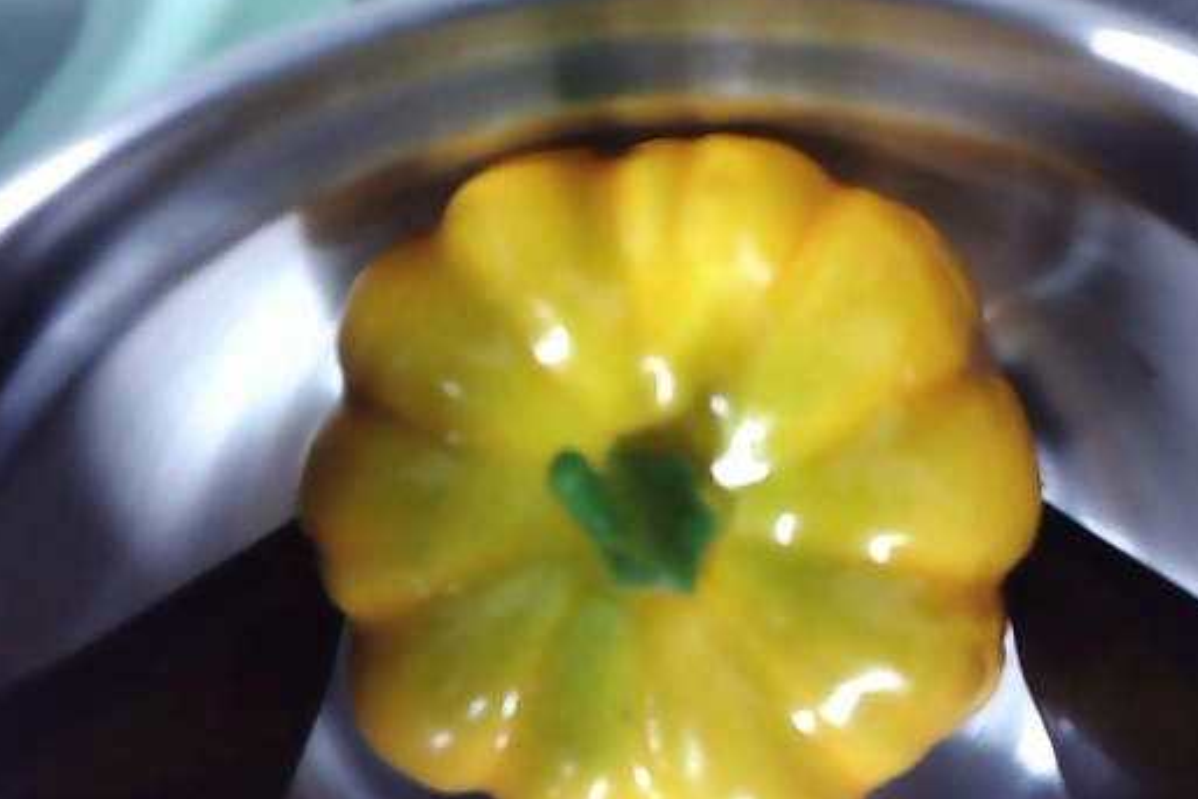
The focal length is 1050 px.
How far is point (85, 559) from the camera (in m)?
0.11
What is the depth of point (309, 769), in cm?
14.1
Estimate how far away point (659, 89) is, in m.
0.10
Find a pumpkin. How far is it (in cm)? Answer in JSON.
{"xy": [666, 494], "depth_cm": 8.7}
